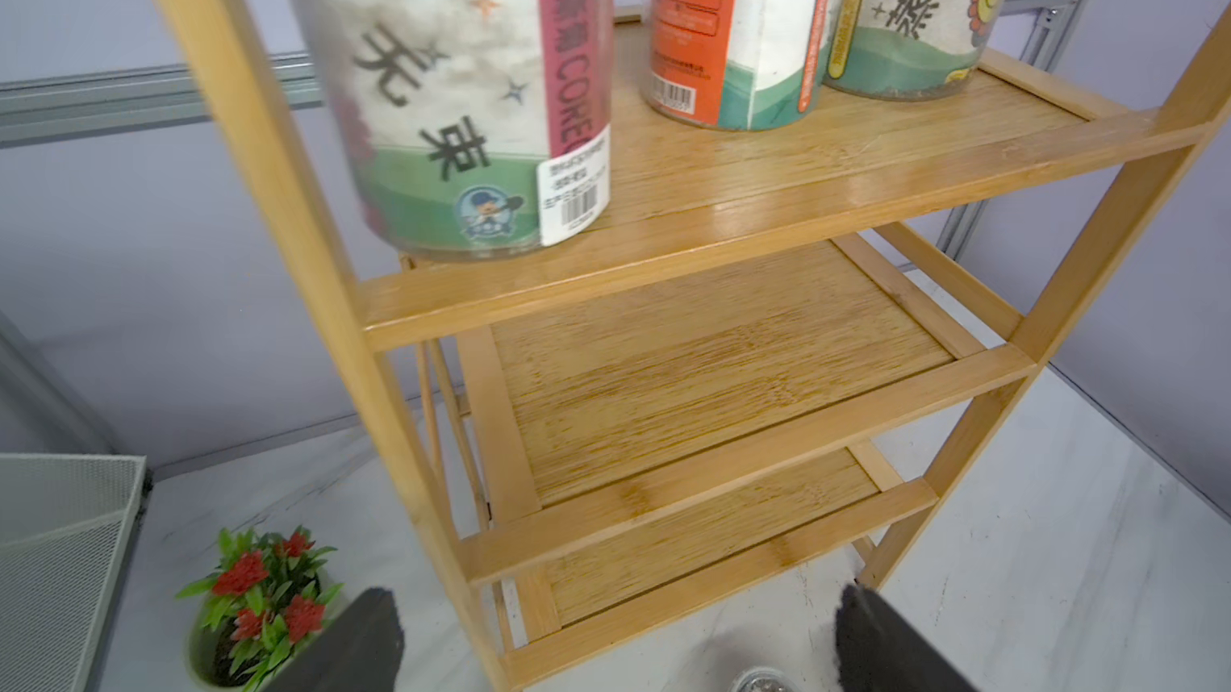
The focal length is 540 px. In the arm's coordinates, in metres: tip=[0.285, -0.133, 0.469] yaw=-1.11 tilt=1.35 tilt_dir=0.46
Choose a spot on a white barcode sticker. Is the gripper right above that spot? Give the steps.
White barcode sticker: pixel (575, 175)
Where the gripper would land: below the image
Gap right in the image ≈ -0.015 m
Gap up in the image ≈ 0.099 m
Image right, in the arm's axes = (cos(yaw), sin(yaw)) = (cos(-1.11), sin(-1.11)) = (0.445, -0.896)
Image up, in the arm's axes = (-sin(yaw), cos(yaw)) = (0.896, 0.445)
Move = gap right × image right + gap up × image up = -0.015 × (0.445, -0.896) + 0.099 × (0.896, 0.445) = (0.082, 0.057) m
New position = tip + move = (0.285, -0.133) + (0.082, 0.057) = (0.367, -0.076) m
Distance to move = √(0.082² + 0.057²) = 0.100 m
Lined up (within 0.02 m)? 0.100 ≥ 0.02, so no
